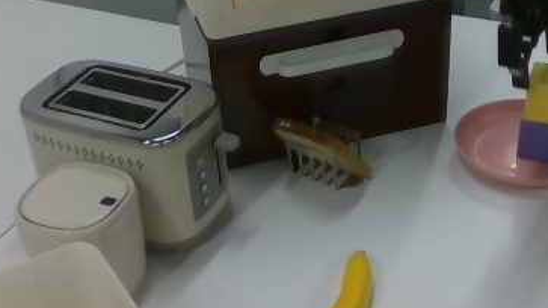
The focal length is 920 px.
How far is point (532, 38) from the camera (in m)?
1.170
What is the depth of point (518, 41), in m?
1.147
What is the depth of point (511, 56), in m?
1.185
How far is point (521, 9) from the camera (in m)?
1.155
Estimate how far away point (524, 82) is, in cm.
119.6
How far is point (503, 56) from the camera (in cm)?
116.9
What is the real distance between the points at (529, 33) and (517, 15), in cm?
3.1
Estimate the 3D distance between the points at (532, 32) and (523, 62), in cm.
4.0
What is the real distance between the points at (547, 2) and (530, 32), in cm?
4.8
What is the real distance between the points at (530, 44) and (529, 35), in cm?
1.5
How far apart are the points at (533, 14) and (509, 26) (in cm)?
4.2
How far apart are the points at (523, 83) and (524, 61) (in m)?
0.036
